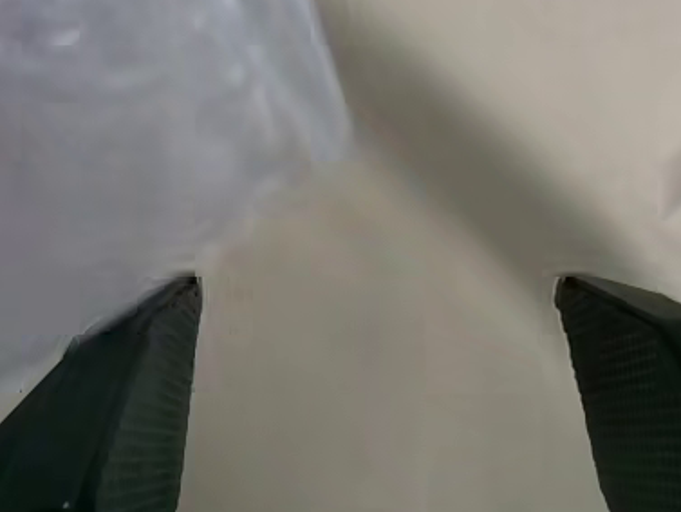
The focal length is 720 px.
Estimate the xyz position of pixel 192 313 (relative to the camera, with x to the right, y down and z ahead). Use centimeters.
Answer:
(-2.0, 0.8, 9.6)

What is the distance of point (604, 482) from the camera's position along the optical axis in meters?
0.09

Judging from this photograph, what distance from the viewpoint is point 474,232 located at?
228 mm

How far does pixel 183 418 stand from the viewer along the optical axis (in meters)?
0.09

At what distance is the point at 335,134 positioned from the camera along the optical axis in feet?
0.70

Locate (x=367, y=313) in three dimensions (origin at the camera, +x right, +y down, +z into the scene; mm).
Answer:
(7, 15, 185)

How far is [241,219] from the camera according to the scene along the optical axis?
181mm

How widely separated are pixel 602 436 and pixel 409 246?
11.9 cm

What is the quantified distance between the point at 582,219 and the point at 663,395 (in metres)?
0.20

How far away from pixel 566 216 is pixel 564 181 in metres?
0.02

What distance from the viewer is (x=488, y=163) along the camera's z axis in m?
0.25

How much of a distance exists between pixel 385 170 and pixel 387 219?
0.061ft

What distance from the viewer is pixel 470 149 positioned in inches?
9.82

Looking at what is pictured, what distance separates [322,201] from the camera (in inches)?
7.83

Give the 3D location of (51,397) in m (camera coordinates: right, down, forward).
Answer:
(-0.028, 0.014, 0.069)

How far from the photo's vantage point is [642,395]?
8.0 centimetres
